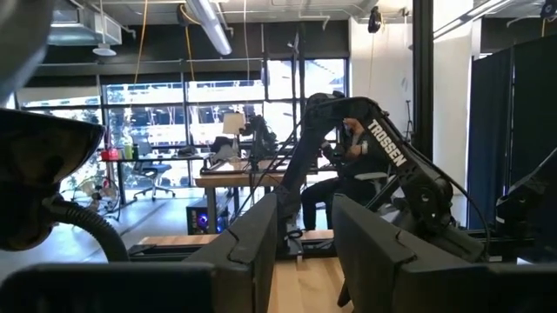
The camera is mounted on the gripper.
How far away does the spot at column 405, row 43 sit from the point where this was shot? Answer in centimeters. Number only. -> 411.3
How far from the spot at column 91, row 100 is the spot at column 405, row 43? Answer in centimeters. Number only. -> 491.0
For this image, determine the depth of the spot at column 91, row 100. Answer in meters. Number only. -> 4.453
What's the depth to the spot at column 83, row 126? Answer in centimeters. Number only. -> 31.9
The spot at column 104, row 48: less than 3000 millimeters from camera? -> nope
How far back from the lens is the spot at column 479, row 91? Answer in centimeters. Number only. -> 266.3
